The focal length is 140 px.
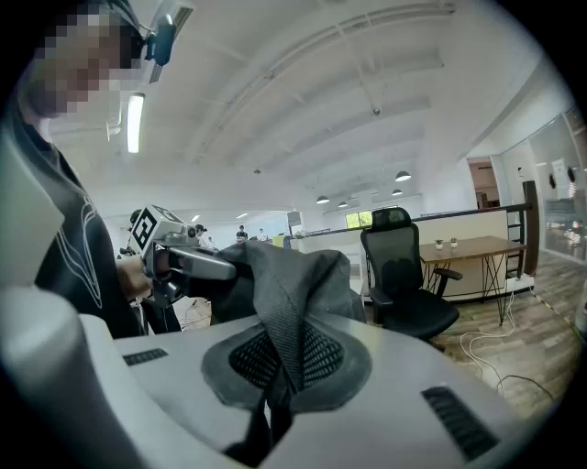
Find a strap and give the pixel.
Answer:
(281,344)

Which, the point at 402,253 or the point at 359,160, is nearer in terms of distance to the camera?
the point at 402,253

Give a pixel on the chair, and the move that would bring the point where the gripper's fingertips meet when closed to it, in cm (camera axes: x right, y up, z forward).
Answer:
(404, 284), offset (89.7, -33.5, 80.8)

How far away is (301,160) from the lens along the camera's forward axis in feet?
13.86

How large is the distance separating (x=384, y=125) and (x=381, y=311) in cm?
445.9

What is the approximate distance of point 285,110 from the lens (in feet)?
7.30

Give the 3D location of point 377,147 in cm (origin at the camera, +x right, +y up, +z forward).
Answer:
(273.7, 294.5, 367.6)

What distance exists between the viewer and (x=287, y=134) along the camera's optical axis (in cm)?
297.6

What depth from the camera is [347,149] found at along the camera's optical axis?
12.748 feet

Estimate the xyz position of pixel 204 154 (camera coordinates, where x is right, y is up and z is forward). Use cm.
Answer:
(-210.5, 193.0, 263.1)

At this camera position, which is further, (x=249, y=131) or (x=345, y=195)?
(x=345, y=195)

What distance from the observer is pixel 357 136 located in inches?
127.97

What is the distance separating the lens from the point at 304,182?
18.386 feet

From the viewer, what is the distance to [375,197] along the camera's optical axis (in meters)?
6.09

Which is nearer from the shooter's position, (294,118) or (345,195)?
(294,118)

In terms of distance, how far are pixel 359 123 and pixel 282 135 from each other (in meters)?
1.99

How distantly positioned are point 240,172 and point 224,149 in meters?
1.17

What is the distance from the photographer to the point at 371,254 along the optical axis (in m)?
1.01

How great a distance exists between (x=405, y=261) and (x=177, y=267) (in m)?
1.33
